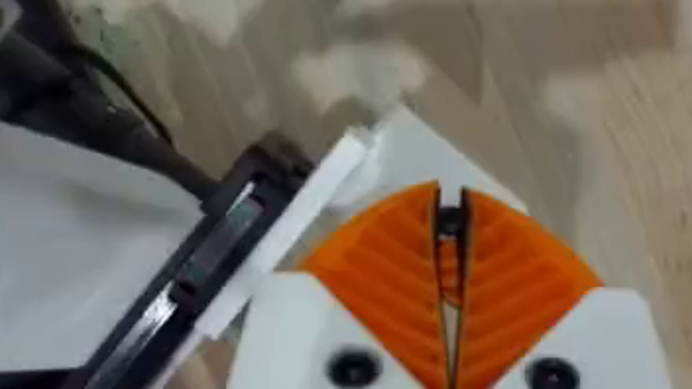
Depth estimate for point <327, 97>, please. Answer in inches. roughly 15.3 in
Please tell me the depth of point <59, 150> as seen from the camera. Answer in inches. roughly 6.9 in
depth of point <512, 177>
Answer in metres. roughly 0.387 m
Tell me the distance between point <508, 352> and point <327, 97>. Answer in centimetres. roughly 28.4 cm
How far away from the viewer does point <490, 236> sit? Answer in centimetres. roughly 15.4 cm
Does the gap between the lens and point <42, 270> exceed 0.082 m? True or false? true
